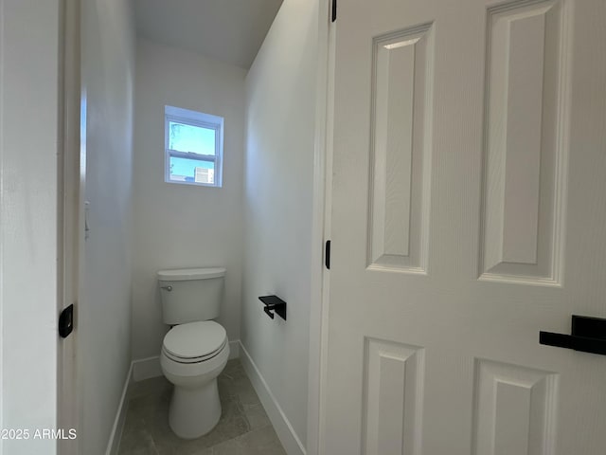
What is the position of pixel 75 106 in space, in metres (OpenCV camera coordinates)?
(-0.51, -0.27, 0.53)

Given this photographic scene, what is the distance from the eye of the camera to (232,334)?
2059 mm

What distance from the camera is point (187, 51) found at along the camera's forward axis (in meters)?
1.84

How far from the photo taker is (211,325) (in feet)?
5.24

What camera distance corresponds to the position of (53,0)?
468mm

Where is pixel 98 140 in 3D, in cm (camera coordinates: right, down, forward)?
(-78, -33, 89)

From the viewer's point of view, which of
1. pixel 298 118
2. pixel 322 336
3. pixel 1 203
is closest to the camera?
pixel 1 203

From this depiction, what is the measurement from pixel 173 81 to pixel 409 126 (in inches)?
77.0

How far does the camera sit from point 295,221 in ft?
3.89

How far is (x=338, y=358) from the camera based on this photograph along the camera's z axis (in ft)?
2.39

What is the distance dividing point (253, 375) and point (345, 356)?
1306mm

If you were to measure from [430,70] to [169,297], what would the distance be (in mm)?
1931

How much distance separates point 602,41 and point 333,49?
1.99 feet

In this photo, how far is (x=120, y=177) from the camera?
1.27 meters

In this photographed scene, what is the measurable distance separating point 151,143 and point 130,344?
1482 millimetres

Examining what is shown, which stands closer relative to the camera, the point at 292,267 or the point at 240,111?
the point at 292,267

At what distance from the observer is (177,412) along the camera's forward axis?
1.33 meters

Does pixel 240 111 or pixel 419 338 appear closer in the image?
pixel 419 338

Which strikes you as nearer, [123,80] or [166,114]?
[123,80]

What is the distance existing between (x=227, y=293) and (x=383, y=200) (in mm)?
1773

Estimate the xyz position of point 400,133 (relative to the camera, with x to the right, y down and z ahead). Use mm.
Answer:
(262, -254, 629)

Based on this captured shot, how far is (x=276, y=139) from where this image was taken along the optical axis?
4.68 ft

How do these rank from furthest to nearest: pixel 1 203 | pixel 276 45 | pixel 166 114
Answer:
pixel 166 114, pixel 276 45, pixel 1 203
